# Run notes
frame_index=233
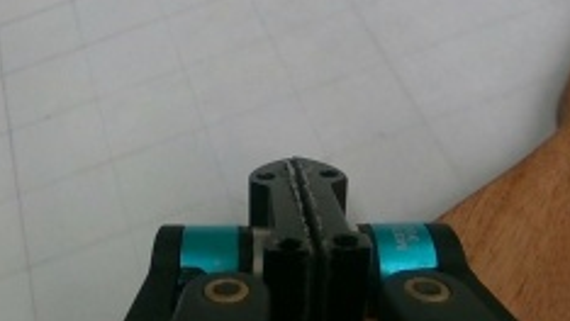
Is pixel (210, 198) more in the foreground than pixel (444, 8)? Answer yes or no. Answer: Yes
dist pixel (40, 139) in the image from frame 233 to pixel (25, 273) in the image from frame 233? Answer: 3.5 cm
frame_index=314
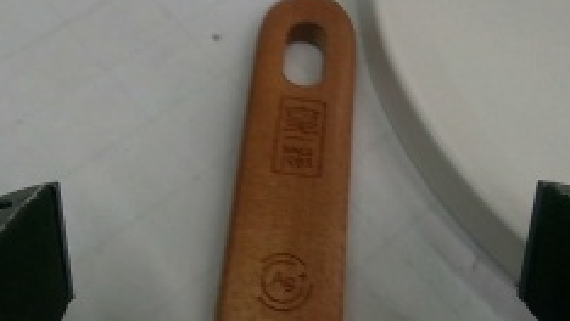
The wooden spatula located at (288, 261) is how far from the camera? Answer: 10.4 cm
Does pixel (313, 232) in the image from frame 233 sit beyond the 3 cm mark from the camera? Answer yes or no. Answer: Yes
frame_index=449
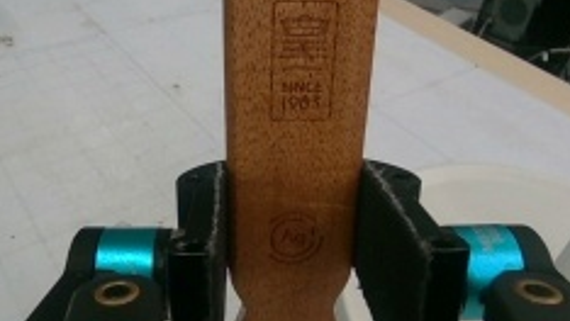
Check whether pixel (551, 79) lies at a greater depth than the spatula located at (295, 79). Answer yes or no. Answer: Yes
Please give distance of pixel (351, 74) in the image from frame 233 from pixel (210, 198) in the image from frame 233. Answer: 4.6 cm
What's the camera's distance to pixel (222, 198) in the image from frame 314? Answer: 11.9 cm
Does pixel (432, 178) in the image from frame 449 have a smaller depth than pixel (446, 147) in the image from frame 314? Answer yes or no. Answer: No
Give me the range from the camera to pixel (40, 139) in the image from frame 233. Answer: 12.9 cm
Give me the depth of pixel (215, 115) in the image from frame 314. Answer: 12.9 cm
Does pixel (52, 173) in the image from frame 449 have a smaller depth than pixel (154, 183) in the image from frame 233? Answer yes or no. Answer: No
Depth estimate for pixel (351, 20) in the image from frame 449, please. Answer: 8.7 cm
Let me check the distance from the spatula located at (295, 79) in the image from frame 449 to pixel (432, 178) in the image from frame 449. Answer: 25.4 cm
